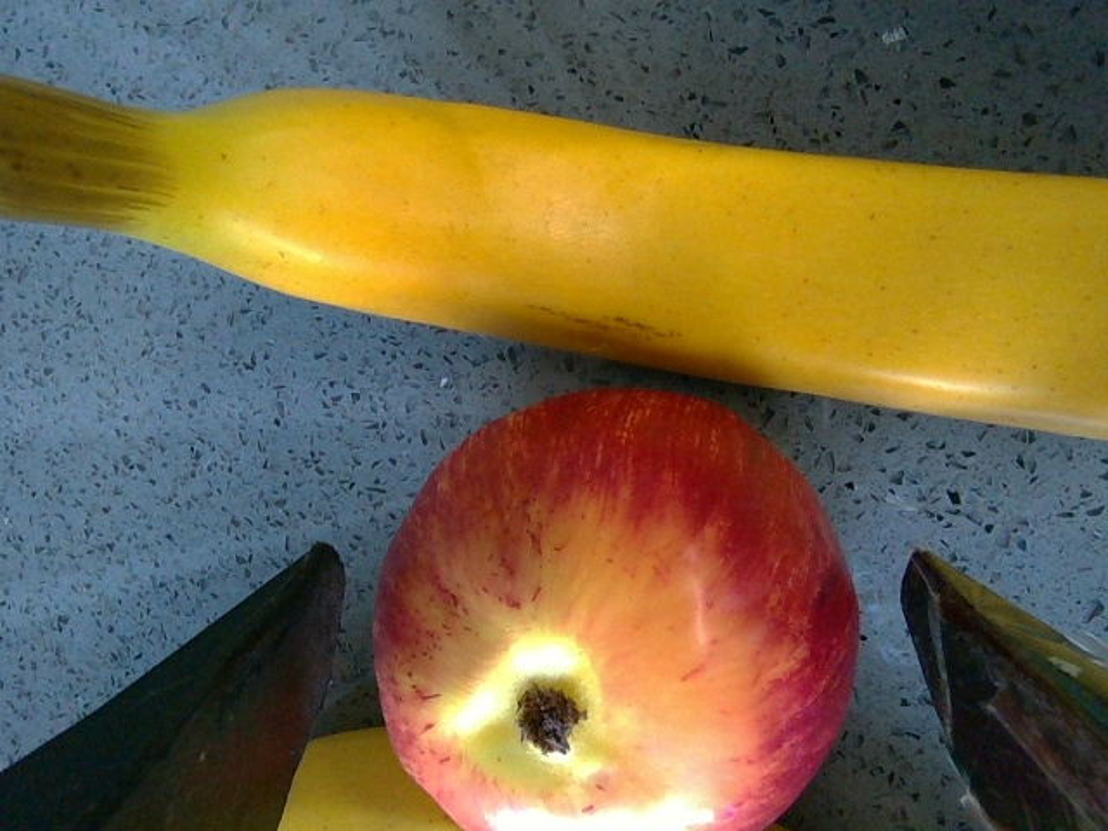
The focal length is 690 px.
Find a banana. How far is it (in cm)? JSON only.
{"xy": [913, 286], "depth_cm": 9.9}
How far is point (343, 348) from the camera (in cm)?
16.5
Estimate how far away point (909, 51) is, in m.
0.128
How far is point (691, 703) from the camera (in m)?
0.079
